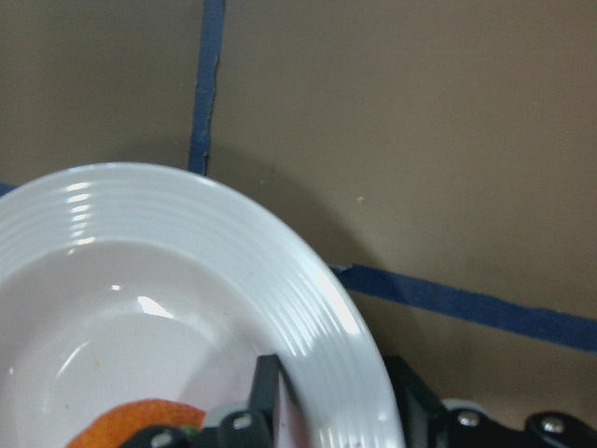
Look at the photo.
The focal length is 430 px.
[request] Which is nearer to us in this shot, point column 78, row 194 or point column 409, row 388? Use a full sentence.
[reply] Out of point column 78, row 194 and point column 409, row 388, closest to the camera is point column 409, row 388.
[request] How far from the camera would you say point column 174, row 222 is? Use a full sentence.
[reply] Point column 174, row 222 sits 149 millimeters from the camera.
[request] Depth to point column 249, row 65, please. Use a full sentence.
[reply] Measured from the camera, point column 249, row 65 is 165 millimeters away.
